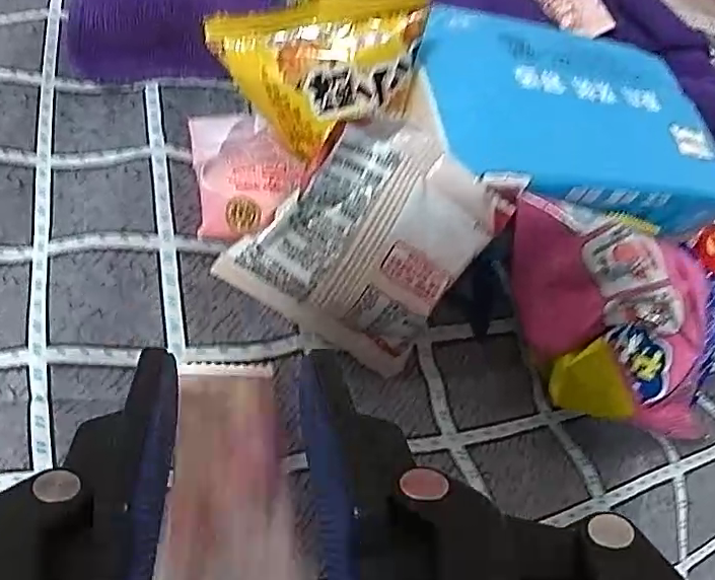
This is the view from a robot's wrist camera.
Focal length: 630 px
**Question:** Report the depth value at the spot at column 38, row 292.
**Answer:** I'd say 17.3 cm.

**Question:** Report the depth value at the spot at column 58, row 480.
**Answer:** I'd say 7.3 cm.

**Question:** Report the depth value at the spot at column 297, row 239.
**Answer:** I'd say 17.6 cm.

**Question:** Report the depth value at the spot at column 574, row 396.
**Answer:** I'd say 18.4 cm.

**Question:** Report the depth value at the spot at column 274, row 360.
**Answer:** I'd say 19.0 cm.

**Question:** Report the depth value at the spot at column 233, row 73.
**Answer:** I'd say 18.8 cm.

